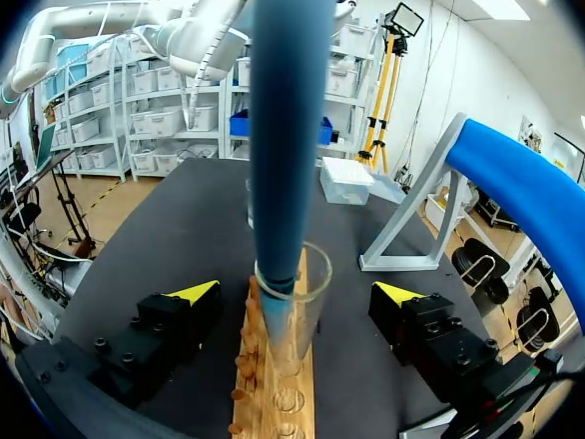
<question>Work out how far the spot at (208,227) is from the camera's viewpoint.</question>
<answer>37.0 cm</answer>
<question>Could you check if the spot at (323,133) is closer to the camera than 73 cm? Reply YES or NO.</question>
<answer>NO</answer>
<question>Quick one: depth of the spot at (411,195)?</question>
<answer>25.0 cm</answer>
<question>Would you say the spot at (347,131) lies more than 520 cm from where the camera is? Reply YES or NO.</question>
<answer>NO</answer>
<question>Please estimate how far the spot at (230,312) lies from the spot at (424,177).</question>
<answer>30.5 cm</answer>
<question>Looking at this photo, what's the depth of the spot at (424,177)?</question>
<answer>22.9 cm</answer>
